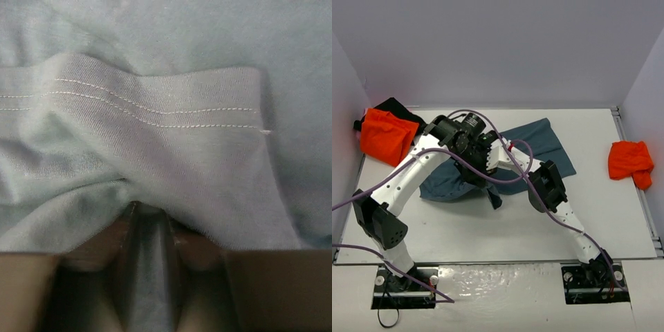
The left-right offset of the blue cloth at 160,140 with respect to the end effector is 4 mm right.
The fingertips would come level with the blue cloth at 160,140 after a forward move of 6 mm.
